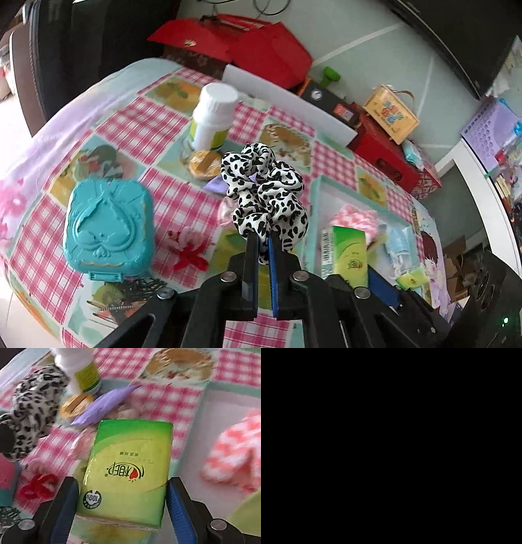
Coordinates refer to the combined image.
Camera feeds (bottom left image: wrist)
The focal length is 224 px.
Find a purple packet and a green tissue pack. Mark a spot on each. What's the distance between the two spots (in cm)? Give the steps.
Purple packet: pixel (104, 404), depth ≈ 27.1 cm
Green tissue pack: pixel (128, 464), depth ≈ 11.9 cm
Offset across the image ≈ 5.0 cm
Depth offset = 27.1 - 11.9 = 15.2 cm
Total distance = √(offset across the image² + depth offset²) = √(5.0² + 15.2²) = 16.0 cm
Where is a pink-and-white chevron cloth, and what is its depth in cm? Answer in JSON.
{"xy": [258, 448], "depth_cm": 15.1}
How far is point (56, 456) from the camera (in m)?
0.28
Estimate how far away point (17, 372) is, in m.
0.47
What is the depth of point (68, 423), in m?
0.32
